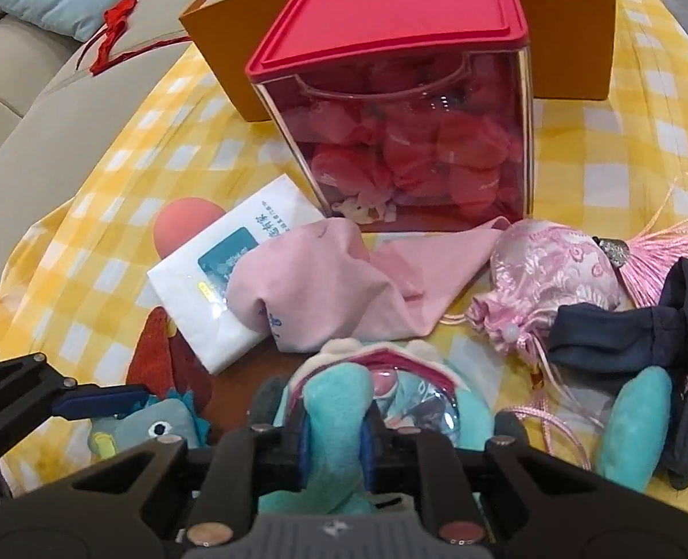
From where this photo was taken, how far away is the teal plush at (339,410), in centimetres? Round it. 12 cm.
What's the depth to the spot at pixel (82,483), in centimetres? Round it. 6 cm.
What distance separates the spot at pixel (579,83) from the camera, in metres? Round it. 0.24 m.
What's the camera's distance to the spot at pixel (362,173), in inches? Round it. 8 in.
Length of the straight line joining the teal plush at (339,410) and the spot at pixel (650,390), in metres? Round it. 0.12 m.
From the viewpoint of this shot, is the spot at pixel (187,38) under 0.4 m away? No.
